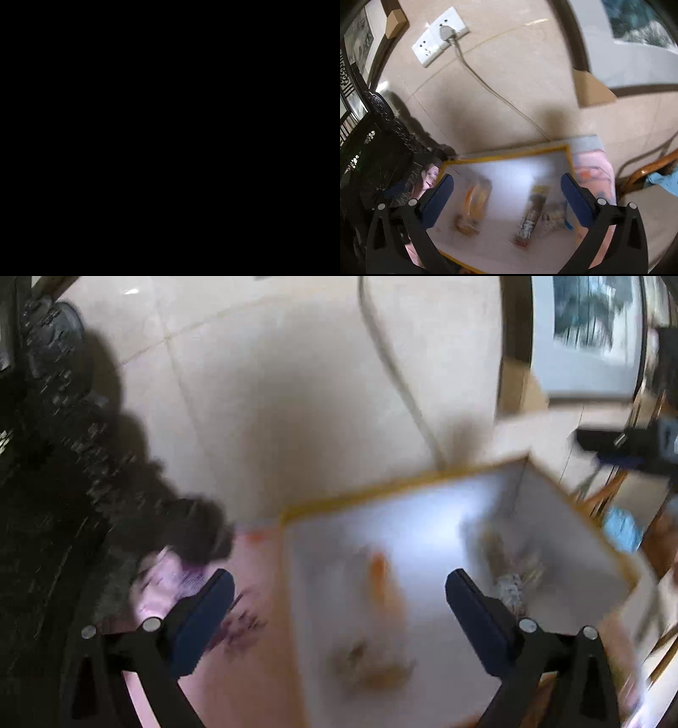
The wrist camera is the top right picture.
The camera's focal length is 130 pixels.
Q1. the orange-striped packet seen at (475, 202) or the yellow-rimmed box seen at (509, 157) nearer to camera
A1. The yellow-rimmed box.

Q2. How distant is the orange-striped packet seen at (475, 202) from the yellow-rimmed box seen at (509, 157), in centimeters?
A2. 16.7 cm.

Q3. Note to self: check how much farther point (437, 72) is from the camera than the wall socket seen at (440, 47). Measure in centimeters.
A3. 5.8 cm.

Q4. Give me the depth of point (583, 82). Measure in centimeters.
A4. 20.2 cm.

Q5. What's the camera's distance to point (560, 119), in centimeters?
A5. 32.9 cm.

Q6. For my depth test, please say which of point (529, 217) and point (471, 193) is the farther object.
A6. Point (471, 193).

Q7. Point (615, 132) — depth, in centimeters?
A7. 31.0 cm.

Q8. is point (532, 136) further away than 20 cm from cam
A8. Yep.

